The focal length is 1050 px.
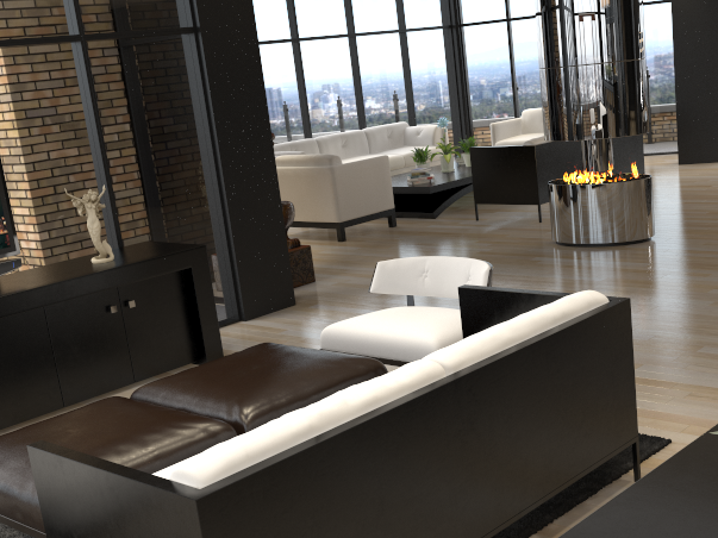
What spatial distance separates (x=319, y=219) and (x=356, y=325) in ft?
17.7

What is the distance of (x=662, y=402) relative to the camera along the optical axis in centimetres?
488

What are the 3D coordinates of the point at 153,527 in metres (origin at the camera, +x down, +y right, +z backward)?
(0.66, -0.53, -2.70)

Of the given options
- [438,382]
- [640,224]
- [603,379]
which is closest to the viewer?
[438,382]

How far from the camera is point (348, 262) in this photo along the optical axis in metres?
9.35

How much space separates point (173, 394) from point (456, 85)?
453 inches

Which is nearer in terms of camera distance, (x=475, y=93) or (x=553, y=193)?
(x=553, y=193)

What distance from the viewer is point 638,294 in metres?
6.96

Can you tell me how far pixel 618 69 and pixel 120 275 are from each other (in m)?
4.41

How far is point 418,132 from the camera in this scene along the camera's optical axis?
13.9 metres

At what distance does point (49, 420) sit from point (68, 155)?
2828 mm

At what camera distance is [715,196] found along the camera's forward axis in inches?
412

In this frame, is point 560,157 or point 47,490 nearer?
point 47,490

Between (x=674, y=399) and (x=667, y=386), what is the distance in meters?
0.20

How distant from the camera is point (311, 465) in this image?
2.79 m

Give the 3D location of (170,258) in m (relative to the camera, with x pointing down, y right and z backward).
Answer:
(-0.06, -1.10, -6.28)

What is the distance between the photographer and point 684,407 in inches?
188

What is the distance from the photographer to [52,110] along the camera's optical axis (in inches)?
259

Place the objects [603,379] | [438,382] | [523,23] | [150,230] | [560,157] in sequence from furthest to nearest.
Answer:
1. [523,23]
2. [560,157]
3. [150,230]
4. [603,379]
5. [438,382]

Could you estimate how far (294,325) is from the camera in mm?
7288

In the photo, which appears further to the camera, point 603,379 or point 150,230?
point 150,230

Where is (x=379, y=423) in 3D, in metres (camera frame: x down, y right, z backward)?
(0.44, 0.06, -2.97)

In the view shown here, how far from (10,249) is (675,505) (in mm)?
5057
